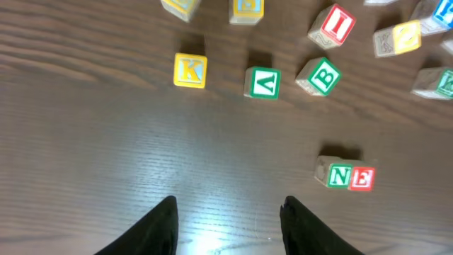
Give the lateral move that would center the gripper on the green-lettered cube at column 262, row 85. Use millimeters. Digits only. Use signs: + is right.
35
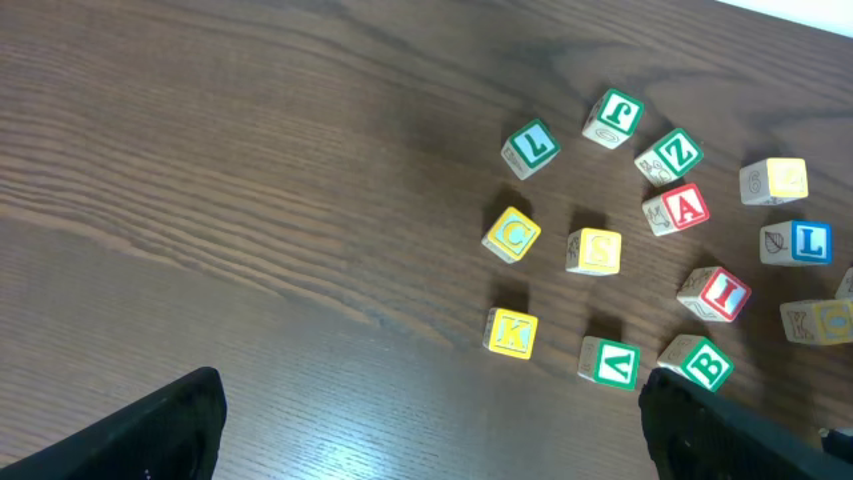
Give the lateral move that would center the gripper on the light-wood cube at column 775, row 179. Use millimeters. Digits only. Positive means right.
263
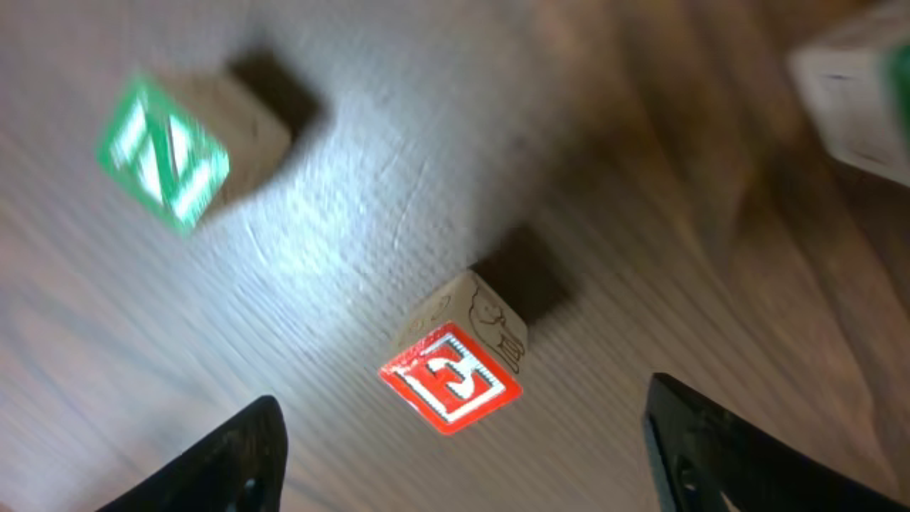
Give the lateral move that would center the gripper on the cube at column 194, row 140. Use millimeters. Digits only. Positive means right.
-63
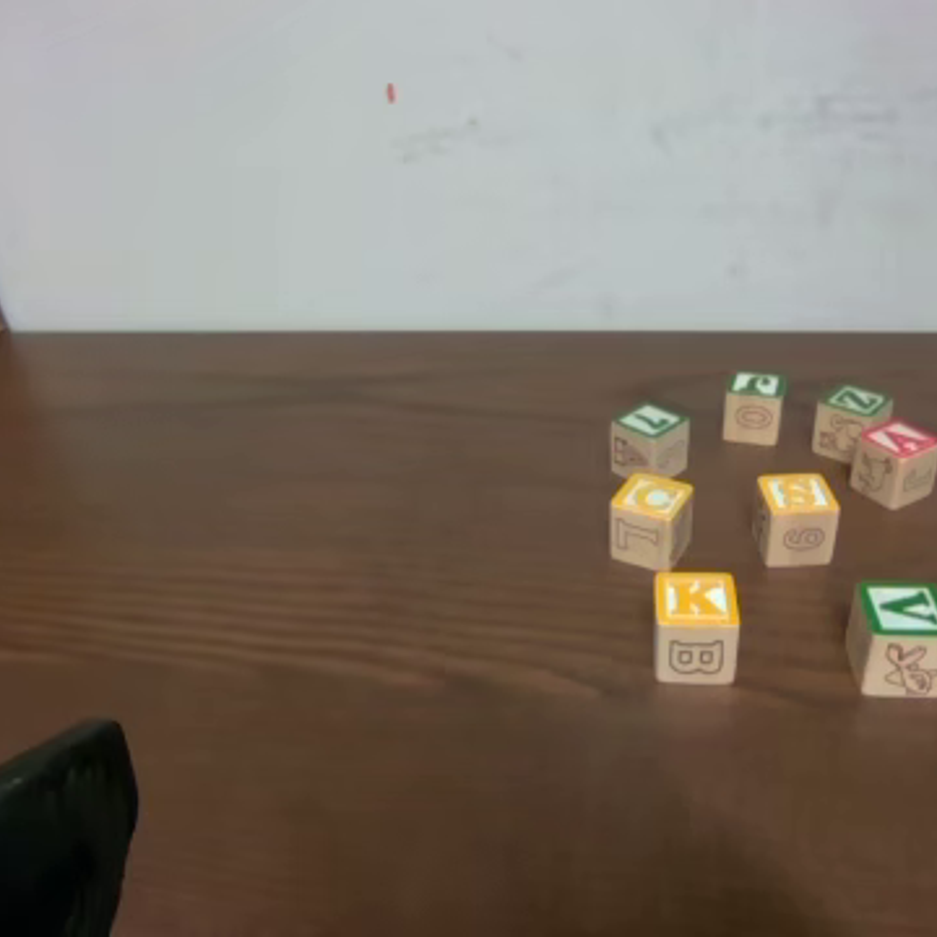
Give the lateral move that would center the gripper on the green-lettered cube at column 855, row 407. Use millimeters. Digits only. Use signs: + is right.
166
